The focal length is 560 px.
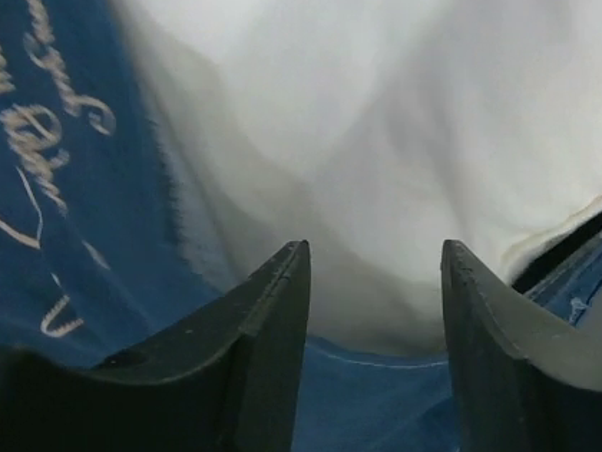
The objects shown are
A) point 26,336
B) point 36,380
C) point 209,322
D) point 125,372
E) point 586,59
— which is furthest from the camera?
point 26,336

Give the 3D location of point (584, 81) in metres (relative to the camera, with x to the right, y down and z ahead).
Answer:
(0.103, -0.052, 0.189)

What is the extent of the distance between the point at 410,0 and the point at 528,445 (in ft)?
0.617

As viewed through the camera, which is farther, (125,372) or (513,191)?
(513,191)

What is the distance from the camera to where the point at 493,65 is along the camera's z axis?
0.665 ft

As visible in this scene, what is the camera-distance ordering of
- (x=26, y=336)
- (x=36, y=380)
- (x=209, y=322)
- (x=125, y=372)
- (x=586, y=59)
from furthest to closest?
(x=26, y=336) → (x=586, y=59) → (x=209, y=322) → (x=125, y=372) → (x=36, y=380)

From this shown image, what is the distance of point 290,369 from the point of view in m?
0.116

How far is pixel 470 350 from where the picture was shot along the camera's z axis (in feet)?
0.310

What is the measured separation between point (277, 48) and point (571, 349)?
0.627ft

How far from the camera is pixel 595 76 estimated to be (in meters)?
0.187

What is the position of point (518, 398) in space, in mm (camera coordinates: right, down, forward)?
(25, 20, 63)

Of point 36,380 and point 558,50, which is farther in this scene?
point 558,50

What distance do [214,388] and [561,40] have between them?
18.2cm

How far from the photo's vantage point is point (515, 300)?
9.8 centimetres

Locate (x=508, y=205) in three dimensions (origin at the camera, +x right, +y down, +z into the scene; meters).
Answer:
(0.081, -0.008, 0.212)

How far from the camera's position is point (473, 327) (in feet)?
0.306

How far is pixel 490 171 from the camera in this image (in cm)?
21.2

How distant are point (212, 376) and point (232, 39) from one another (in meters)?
0.198

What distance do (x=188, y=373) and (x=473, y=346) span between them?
0.162ft

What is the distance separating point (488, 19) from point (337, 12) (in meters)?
0.061

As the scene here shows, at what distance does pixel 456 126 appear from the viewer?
21.4 centimetres

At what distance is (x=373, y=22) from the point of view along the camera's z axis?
21.8 centimetres

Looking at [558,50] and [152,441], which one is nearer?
[152,441]
